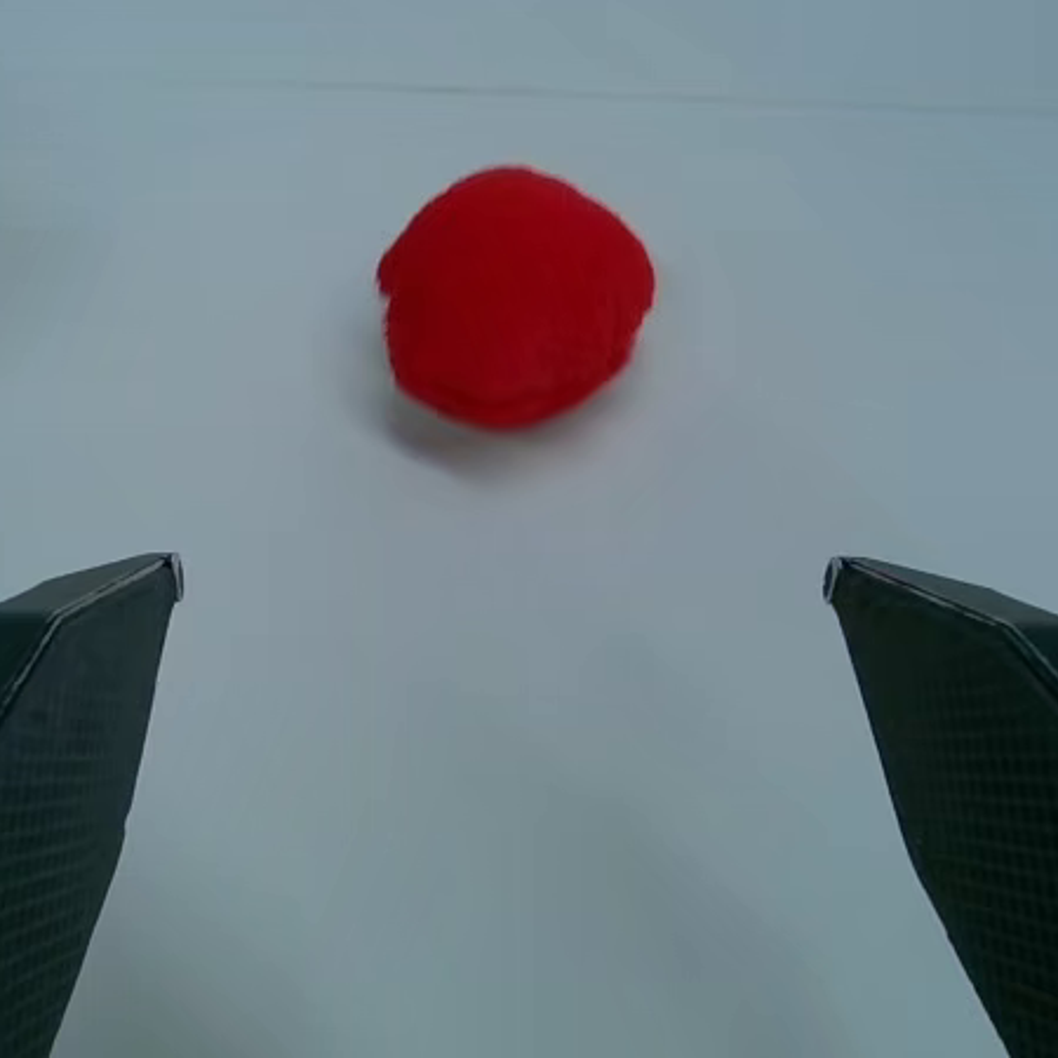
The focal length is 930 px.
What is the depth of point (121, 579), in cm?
8.6
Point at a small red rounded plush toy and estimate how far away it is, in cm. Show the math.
Position in the image: (520, 295)
Edges: (398, 235), (618, 370)
Size in pixels = √((618 − 398)² + (370 − 235)²) = 258 px
Real size ≈ 5.9 cm
Distance from the camera = focal length × real size ÷ size in pixels = 930 × 5.9 ÷ 258 = 21.3 cm
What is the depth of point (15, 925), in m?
0.063
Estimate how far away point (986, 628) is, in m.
0.073
